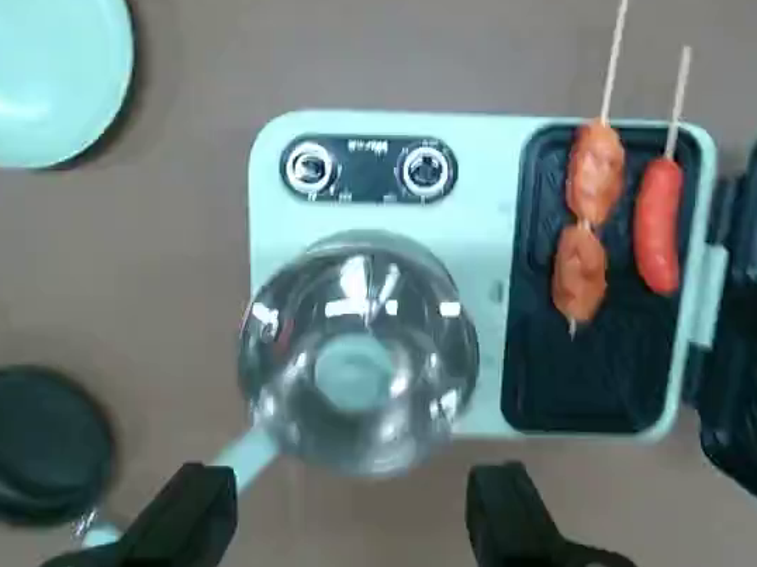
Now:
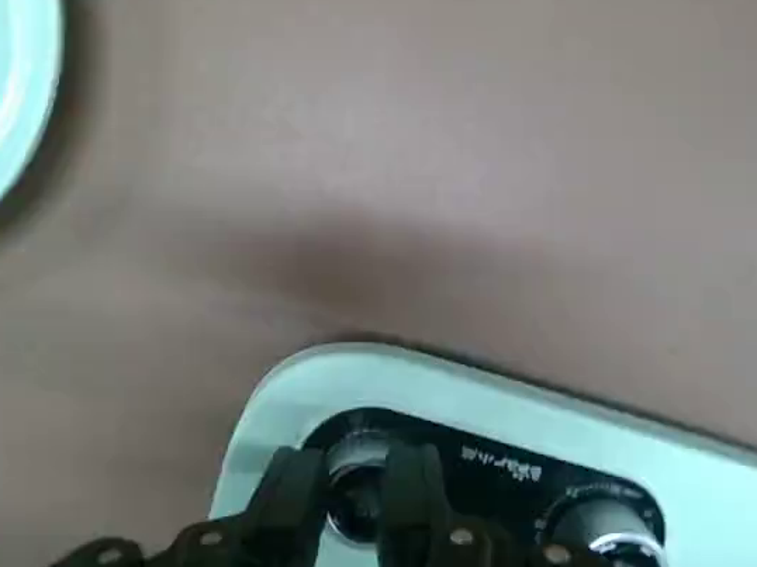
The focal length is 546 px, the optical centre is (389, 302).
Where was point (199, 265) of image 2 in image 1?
[221, 113]
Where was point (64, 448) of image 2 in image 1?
[183, 226]
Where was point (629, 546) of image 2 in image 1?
[427, 156]
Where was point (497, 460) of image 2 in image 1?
[366, 143]
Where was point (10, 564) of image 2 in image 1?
[174, 294]
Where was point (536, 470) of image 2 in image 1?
[385, 143]
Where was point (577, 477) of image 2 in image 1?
[406, 142]
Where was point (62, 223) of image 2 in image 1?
[154, 111]
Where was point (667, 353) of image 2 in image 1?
[467, 92]
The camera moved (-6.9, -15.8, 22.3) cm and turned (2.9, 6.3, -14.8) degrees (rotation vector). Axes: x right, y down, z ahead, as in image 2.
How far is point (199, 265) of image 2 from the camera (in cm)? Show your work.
Match in image 1: (221, 113)
Lens distortion: small
Corrected for the turn = (221, 113) rotated by (-2.9, -6.3, 14.8) degrees = (209, 92)
Shift in y = 92 - 265 = -173 px
Pixels from centre = 92 - 302 = -210 px
Depth = (focal length · move down - pixels from centre · move ahead) / shift = (546 · (-15.8) - (-210) · 22.3) / (-173) = (-8626.8 - (-4683)) / (-173) = -3943.8 / (-173) = 22.8 cm
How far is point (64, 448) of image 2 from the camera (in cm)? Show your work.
Match in image 1: (183, 226)
Lens distortion: small
Corrected for the turn = (183, 226) rotated by (-2.9, -6.3, 14.8) degrees = (138, 191)
Shift in y = 191 - 448 = -257 px
Pixels from centre = 191 - 302 = -111 px
Depth = (focal length · move down - pixels from centre · move ahead) / shift = (546 · (-15.8) - (-111) · 22.3) / (-257) = (-8626.8 - (-2475.3)) / (-257) = -6151.5 / (-257) = 23.9 cm
